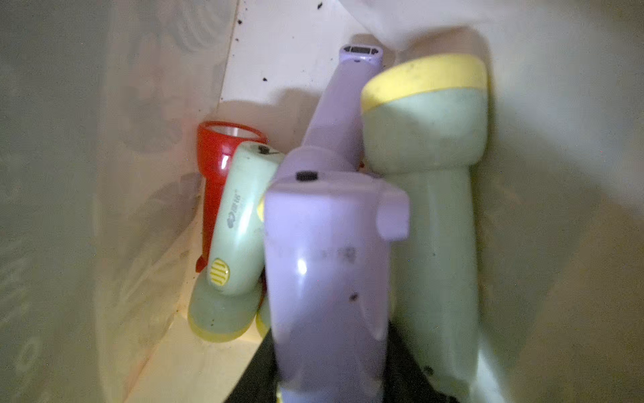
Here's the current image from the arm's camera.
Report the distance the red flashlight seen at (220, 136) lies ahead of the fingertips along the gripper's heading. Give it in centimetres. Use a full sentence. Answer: Counting only the direction the gripper points, the red flashlight seen at (220, 136) is ahead of the jaw tips by 8.2 centimetres.
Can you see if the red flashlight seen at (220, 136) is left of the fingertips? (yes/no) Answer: yes
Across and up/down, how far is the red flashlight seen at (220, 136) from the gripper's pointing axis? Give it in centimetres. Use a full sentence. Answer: To center the red flashlight seen at (220, 136) on the tool axis, the gripper moves 7.1 centimetres left and 5.8 centimetres up.
